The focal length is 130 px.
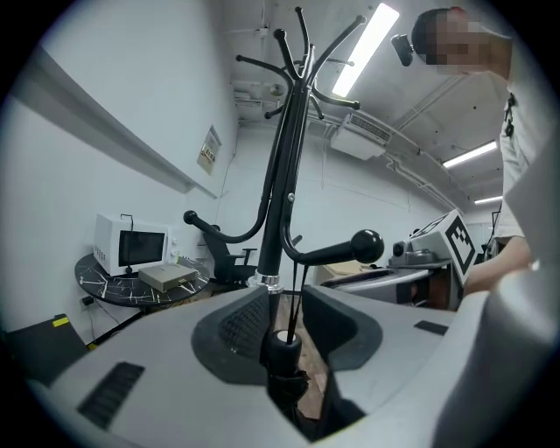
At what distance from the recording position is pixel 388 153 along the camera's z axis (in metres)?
2.053

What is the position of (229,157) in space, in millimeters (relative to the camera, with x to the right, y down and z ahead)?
(-940, -1167, 2134)

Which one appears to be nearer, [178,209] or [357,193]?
[178,209]

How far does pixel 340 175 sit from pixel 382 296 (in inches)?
109.15

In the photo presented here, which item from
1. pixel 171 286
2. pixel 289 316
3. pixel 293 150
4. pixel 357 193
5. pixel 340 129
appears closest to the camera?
pixel 293 150

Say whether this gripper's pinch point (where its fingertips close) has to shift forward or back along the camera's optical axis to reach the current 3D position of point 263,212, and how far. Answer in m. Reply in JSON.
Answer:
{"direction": "forward", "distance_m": 0.074}

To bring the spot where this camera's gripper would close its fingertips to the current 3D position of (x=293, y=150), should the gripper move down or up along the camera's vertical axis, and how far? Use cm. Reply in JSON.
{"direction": "up", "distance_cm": 16.0}

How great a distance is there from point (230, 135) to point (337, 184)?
2.146m

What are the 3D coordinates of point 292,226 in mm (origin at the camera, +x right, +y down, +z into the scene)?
(179, 70, 2258)

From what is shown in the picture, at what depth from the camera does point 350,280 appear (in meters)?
0.138

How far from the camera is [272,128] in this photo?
2.319m

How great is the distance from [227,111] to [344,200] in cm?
253.1

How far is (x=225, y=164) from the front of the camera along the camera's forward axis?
2.047m

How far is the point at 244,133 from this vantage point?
2.252 m

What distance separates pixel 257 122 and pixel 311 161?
1271 millimetres

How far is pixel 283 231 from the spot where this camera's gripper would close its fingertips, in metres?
0.066

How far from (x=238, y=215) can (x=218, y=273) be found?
3.226ft

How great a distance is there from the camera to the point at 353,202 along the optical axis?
2.441m

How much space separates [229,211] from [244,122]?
1738 mm

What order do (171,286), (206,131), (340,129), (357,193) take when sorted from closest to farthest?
(171,286)
(206,131)
(340,129)
(357,193)

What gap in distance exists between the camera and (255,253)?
2.131 meters

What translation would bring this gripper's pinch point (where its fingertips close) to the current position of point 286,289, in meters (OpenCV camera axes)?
(0.068, 1.135, 2.078)

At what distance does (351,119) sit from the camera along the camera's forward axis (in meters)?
1.603

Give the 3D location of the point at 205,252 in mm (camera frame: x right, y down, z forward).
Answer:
(-1199, 472, 1860)

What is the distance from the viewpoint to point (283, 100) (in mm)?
1647

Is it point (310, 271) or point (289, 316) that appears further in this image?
point (310, 271)

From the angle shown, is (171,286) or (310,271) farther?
(310,271)
